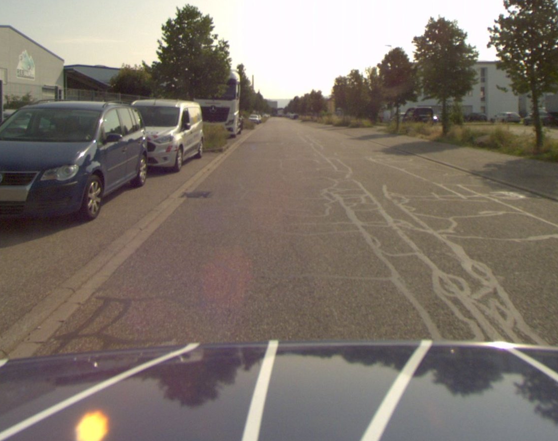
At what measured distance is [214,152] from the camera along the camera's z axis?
52.3ft

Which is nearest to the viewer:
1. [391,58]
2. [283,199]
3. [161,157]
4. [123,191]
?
[123,191]

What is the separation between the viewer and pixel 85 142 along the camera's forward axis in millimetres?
7447

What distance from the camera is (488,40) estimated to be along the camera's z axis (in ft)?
47.3

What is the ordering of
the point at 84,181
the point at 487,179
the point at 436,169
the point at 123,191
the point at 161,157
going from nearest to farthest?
the point at 84,181
the point at 123,191
the point at 161,157
the point at 487,179
the point at 436,169

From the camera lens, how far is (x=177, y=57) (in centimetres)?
1653

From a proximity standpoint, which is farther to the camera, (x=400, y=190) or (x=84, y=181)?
(x=400, y=190)

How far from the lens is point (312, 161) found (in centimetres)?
1440

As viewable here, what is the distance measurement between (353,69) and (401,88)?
16263mm

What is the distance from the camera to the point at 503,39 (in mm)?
13782

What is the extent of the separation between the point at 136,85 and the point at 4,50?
1949 cm

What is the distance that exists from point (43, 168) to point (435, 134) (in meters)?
20.4

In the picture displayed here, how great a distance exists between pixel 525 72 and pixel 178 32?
40.4 ft

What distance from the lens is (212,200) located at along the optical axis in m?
8.68

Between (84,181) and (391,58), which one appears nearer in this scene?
(84,181)

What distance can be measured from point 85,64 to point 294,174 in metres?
62.6

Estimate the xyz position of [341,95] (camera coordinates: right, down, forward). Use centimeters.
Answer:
(745, -1470, 5195)

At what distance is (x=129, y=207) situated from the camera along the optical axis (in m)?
7.82

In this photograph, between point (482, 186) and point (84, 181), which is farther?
point (482, 186)

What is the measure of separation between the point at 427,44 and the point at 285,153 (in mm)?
9709

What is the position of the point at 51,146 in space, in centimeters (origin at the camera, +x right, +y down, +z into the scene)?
(-385, -124, 751)

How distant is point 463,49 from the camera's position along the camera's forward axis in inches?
775

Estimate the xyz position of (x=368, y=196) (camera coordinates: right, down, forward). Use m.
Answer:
(1.74, -0.51, 8.94)
